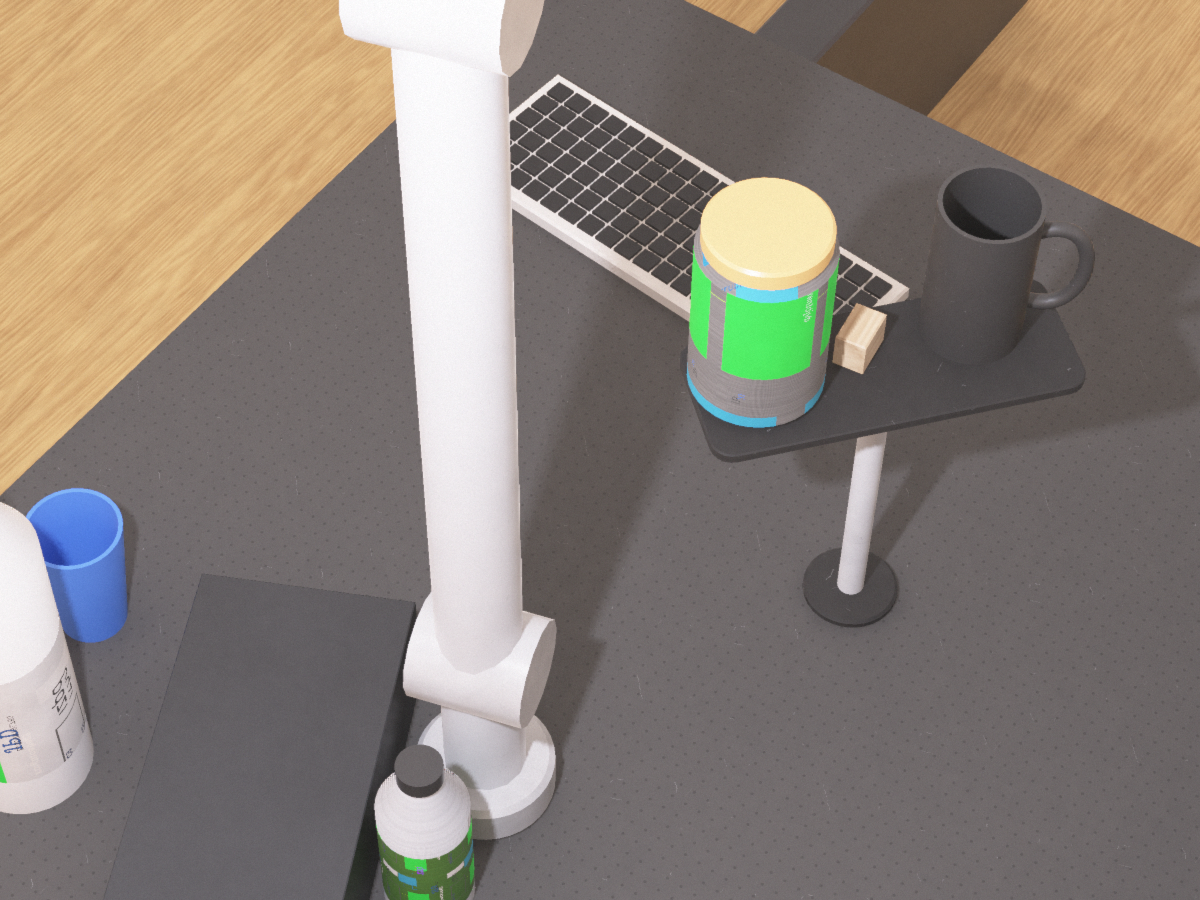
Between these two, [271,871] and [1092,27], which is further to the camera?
[1092,27]

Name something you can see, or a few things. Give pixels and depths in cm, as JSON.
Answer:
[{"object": "block", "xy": [859, 338], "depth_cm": 166.2}, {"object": "jar", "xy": [762, 302], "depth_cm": 155.0}]

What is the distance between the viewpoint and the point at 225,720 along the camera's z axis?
170.1 cm

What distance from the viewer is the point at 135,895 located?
1.624 meters

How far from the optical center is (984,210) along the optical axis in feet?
5.456

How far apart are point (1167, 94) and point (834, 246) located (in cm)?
176.6

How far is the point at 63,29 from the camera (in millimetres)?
3264

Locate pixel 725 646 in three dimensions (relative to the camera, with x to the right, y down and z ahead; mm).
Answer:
(88, 137, 1851)

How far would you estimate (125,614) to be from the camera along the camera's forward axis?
1.853m

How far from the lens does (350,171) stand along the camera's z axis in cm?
212.8

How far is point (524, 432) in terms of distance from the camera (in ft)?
6.451

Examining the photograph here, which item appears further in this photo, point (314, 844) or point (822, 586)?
point (822, 586)

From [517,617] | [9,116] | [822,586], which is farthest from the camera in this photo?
[9,116]

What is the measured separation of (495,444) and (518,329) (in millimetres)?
580

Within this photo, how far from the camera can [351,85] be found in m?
3.209

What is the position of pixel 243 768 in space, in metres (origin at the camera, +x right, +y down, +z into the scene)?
(-0.226, 0.202, 1.679)

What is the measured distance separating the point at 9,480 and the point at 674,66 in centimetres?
100.2

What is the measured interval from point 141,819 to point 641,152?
28.95 inches
